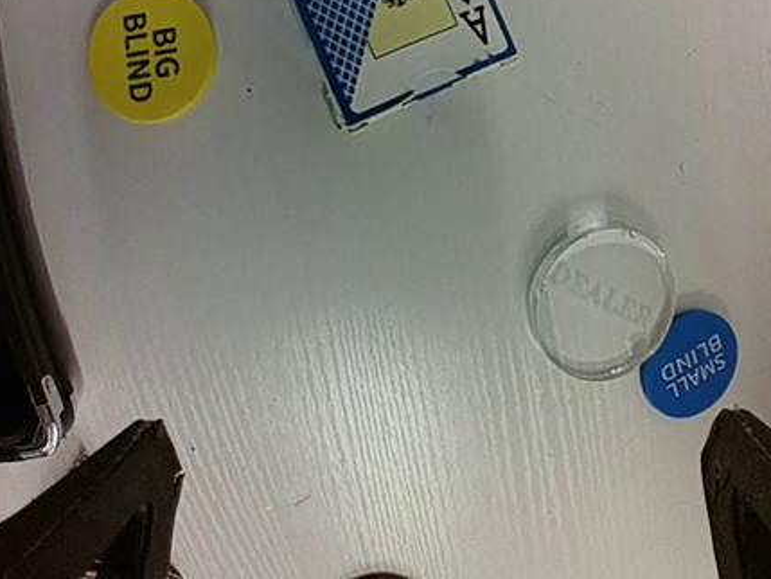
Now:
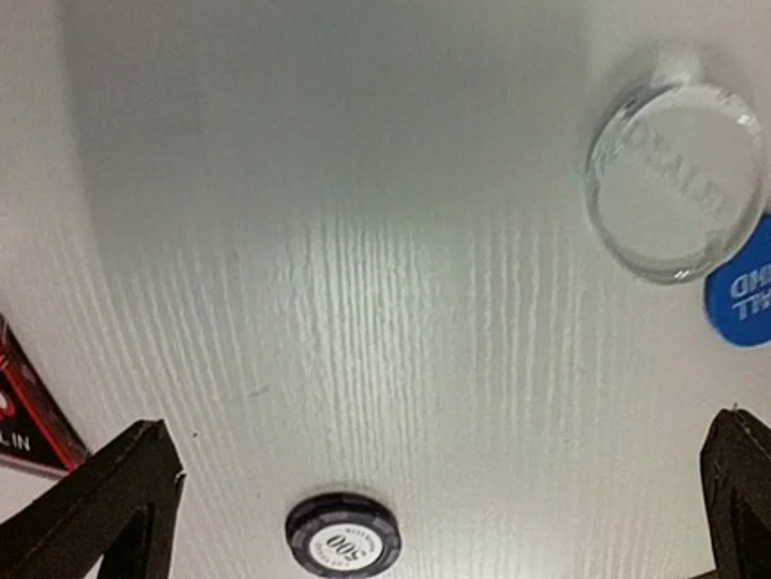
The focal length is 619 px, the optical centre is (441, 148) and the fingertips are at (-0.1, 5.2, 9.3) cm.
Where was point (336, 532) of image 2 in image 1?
out of view
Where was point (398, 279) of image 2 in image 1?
[397, 404]
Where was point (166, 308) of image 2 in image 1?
[224, 444]
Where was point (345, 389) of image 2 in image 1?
[368, 491]
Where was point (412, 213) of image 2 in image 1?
[400, 354]
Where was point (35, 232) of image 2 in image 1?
[116, 395]
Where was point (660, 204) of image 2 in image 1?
[588, 321]
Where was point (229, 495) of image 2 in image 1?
out of view
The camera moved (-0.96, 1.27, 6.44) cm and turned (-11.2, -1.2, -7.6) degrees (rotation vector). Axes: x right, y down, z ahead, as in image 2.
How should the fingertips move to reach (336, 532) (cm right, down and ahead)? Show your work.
In image 1: out of view, so can't triangulate
Depth by eye ≈ 18.6 cm
Right of the camera ≈ -3.7 cm
Down from the camera ≈ 13.4 cm
From the fingertips = (right, down, depth) - fingertips = (-3.7, 13.4, 18.6) - (-0.1, 5.2, 9.3) = (-3.6, 8.2, 9.3) cm
Would closing now pinch that exact spot? no
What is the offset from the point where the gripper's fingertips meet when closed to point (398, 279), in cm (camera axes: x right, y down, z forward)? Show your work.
In image 1: (397, 404)
Lens distortion: too large to triangulate
Depth by eye ≈ 17.6 cm
Right of the camera = (x - centre x) · depth / focal length = (398 - 441) · 17.6 / 619 = -1.2 cm
Down from the camera = (y - centre y) · depth / focal length = (279 - 148) · 17.6 / 619 = 3.7 cm
From the fingertips = (right, down, depth) - fingertips = (-1.2, 3.7, 17.6) - (-0.1, 5.2, 9.3) = (-1.1, -1.5, 8.3) cm
Would closing now pinch that exact spot? no
